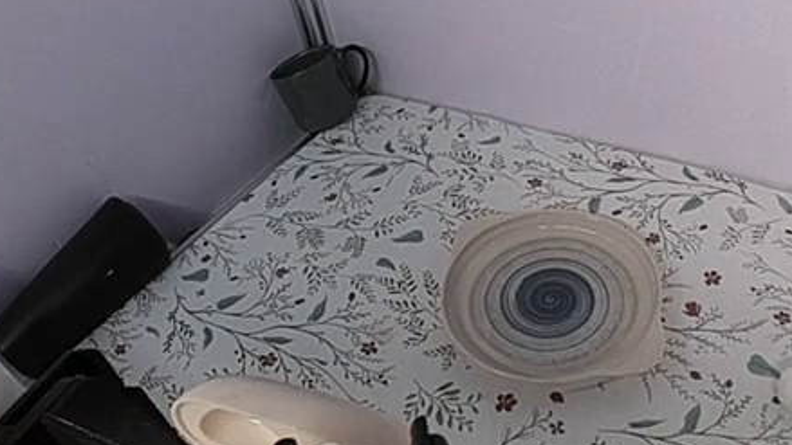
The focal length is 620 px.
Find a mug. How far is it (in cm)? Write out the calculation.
Pixel: (316, 87)
Opposite edges: (285, 104), (371, 62)
Apparent span = √((371 − 285)² + (104 − 62)²) = 96 px
True span ≈ 12.7 cm
Distance from the camera = focal length × true span / apparent span = 620 × 12.7 / 96 = 82.0 cm
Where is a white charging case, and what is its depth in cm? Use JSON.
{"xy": [231, 417], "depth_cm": 11.0}
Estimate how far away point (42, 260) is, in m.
0.613
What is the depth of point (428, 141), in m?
0.725
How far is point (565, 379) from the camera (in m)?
0.416
